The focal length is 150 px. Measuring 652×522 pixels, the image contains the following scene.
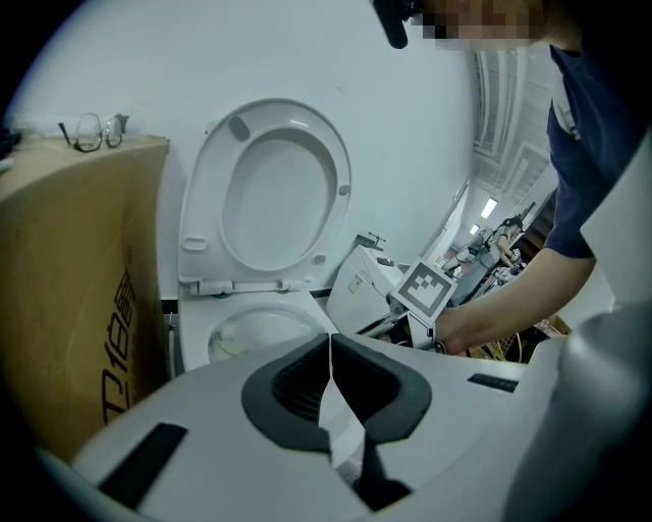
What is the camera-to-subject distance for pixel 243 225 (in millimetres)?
276

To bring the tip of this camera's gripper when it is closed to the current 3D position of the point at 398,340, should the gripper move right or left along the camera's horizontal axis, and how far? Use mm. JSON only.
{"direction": "right", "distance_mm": 89}

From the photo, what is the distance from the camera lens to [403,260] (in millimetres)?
2065

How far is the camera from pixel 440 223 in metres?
2.307

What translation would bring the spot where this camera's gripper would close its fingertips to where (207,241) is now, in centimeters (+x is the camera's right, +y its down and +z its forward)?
(-21.4, -8.7, 11.9)

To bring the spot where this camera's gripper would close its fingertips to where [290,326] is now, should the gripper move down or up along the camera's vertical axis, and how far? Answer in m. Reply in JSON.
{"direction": "down", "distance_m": 0.149}

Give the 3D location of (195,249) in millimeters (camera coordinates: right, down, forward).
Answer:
(-224, -19, 218)

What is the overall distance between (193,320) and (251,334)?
0.625ft

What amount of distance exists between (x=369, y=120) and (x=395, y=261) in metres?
1.625

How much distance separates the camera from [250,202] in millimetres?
262

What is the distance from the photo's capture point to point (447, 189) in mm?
1632

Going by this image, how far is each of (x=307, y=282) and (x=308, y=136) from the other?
0.374 m

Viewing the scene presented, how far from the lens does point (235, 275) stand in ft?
1.014

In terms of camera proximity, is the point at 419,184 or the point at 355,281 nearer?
the point at 355,281

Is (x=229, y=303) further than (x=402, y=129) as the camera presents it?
No

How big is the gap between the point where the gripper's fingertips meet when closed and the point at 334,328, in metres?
0.335

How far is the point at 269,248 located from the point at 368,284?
62.7 centimetres

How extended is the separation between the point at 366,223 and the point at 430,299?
87.1cm

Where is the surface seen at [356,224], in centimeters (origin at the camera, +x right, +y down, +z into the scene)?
(18.4, -21.8, 91.7)

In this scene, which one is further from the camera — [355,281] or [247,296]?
[355,281]

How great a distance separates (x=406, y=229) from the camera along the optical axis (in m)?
1.483

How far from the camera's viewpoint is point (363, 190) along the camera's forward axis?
0.771 meters

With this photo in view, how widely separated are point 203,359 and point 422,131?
141.2 centimetres

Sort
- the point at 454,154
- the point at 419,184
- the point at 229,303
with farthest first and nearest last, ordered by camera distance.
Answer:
the point at 454,154 > the point at 419,184 > the point at 229,303

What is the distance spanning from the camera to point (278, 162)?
0.256 m

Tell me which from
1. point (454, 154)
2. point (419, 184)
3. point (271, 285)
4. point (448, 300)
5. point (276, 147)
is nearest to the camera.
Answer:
point (448, 300)

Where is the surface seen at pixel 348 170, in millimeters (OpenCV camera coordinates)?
(58, -225, 353)
